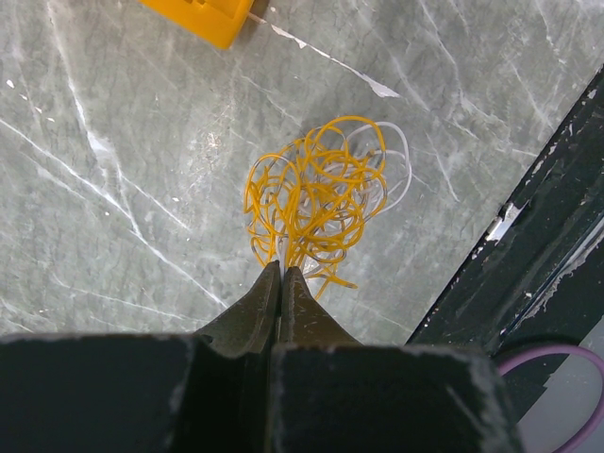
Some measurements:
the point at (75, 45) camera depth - 21.9 cm
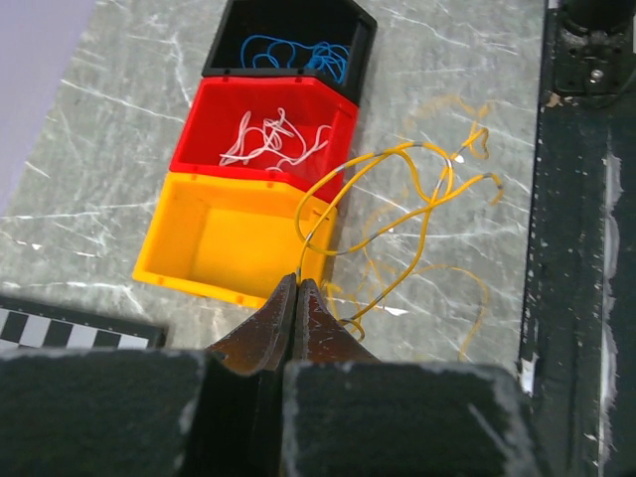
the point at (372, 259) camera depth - 41.2 cm
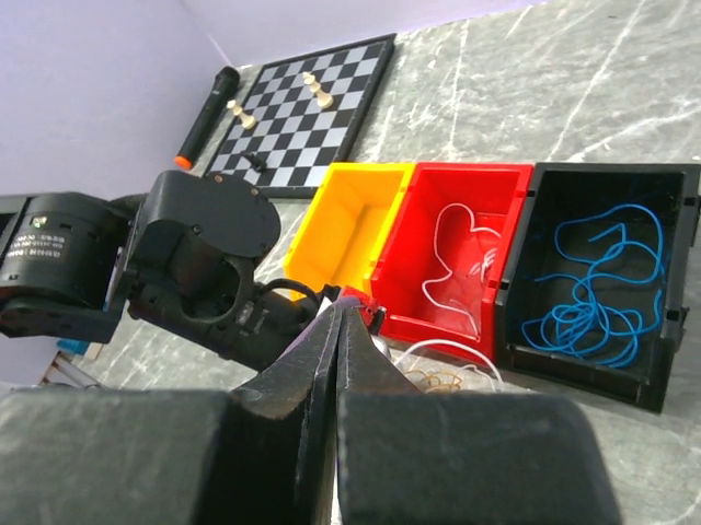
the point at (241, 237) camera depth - 22.9 cm
